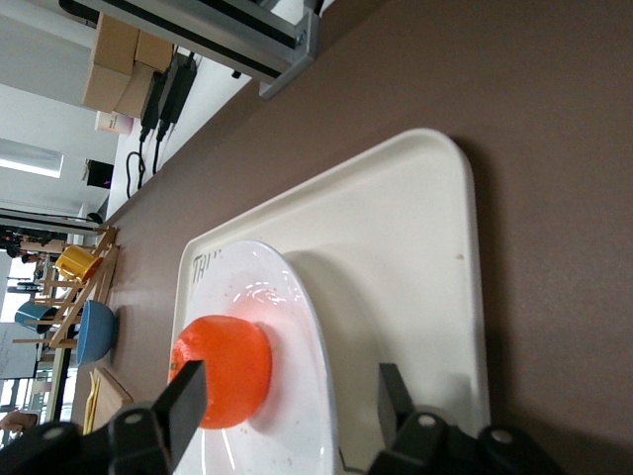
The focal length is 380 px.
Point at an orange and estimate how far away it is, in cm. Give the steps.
Position in the image: (231, 345)
Opposite edges: (220, 316), (220, 427)
Size in the image = 427 - 316 = 111 px
Physical size ≈ 7.0 cm
Distance from the camera = focal length · physical size / size in the image = 380 · 7.0 / 111 = 24.0 cm
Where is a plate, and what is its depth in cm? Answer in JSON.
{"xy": [244, 281], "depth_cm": 28.1}
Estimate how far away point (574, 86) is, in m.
0.142
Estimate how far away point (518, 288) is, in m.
0.148
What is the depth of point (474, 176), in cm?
17.1
